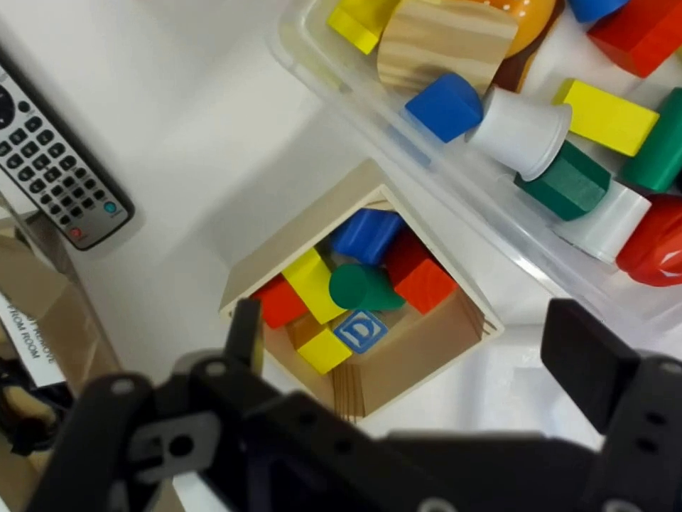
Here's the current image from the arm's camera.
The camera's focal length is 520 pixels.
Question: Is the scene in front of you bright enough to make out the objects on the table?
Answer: Yes, the scene is well lit and the objects are easy to make out.

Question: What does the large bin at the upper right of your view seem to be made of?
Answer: It seems to be made of clear plastic.

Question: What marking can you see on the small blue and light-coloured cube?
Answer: A letter D

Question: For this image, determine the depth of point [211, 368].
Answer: 4.4 in.

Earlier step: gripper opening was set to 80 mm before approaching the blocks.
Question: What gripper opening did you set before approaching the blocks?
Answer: 80 mm

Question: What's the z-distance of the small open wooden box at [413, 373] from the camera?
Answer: 14.0 in.

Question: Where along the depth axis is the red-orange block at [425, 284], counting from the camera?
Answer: 12.0 in.

